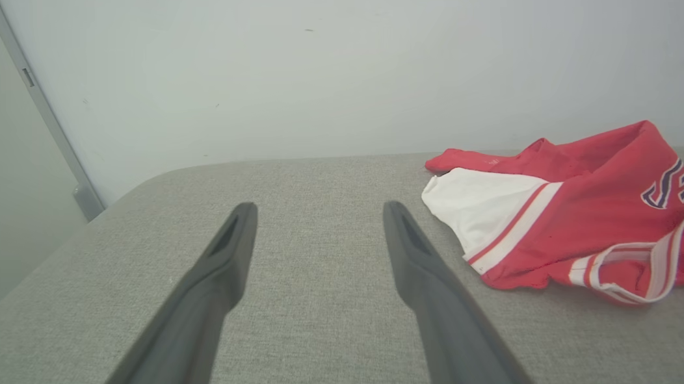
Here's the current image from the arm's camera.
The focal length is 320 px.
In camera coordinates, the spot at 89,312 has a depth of 253 mm.
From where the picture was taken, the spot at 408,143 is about 654 mm away.
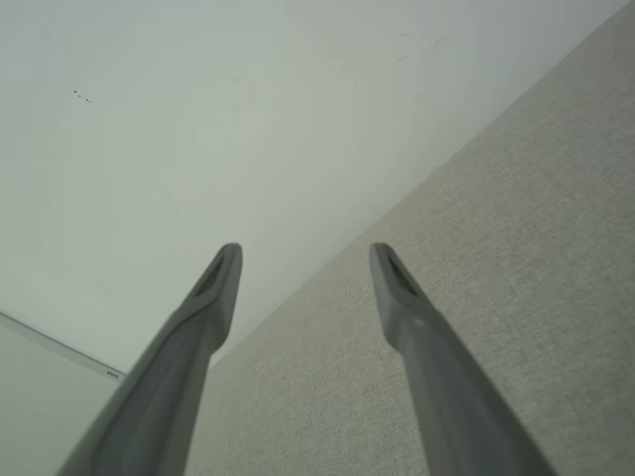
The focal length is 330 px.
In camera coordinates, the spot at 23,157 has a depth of 656 mm.
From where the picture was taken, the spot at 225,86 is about 558 mm away.
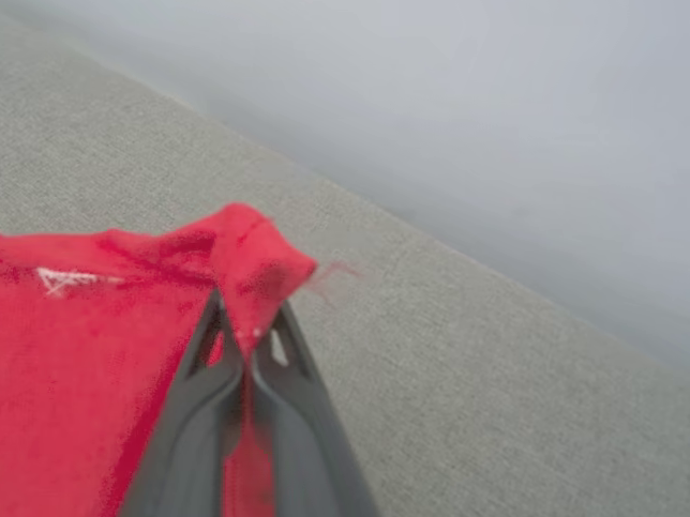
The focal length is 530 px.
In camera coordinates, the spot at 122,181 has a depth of 328 mm.
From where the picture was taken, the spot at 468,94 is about 463 mm away.
